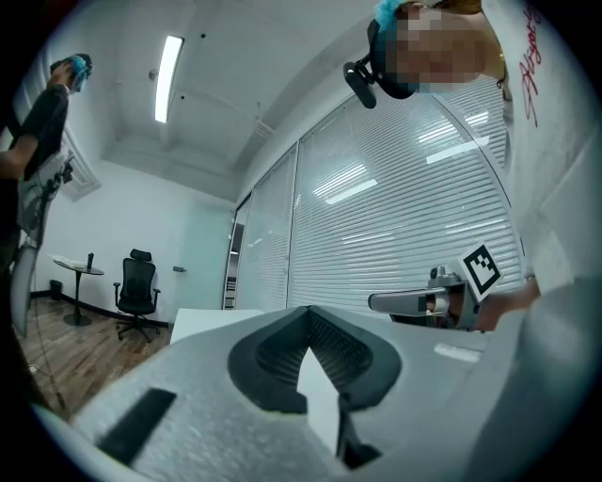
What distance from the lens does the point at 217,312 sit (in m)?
0.814

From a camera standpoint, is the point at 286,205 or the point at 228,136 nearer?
the point at 286,205

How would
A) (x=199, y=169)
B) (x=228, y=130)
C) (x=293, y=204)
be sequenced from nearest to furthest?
(x=293, y=204) < (x=228, y=130) < (x=199, y=169)

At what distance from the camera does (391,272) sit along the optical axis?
50.2 centimetres

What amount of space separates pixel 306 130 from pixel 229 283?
261.4 cm

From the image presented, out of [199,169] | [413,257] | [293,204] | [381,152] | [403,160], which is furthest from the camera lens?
[199,169]

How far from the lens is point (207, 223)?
7.454 feet

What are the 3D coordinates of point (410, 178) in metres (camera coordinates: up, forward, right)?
(0.265, 0.507, 0.453)

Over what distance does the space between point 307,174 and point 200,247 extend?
87.61 inches

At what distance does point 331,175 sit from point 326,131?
0.533 metres

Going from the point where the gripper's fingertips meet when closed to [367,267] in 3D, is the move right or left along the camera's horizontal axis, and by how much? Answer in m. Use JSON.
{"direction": "right", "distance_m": 0.256}

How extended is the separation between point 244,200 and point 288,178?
143.5cm

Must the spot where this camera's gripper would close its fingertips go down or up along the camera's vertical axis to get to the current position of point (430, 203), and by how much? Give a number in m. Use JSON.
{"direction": "up", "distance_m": 0.190}

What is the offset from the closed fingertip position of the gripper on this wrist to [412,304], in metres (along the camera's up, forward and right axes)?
(-0.031, 0.037, 0.128)

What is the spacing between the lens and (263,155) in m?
2.105

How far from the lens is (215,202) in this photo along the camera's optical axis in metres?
2.442

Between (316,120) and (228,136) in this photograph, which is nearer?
(316,120)

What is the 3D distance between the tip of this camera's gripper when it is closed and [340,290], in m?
0.592

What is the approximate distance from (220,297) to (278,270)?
1.929 m

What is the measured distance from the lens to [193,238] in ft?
6.751

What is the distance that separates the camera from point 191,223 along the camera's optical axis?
81.54 inches

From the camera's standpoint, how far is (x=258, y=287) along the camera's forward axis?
1.212m

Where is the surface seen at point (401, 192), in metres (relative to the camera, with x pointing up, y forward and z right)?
(0.203, 0.532, 0.410)

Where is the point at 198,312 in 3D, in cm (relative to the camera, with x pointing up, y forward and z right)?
(-47.6, 72.8, -70.1)

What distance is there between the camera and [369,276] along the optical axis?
1.862 feet

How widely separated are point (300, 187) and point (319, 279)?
0.720 metres

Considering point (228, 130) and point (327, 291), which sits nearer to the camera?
point (327, 291)
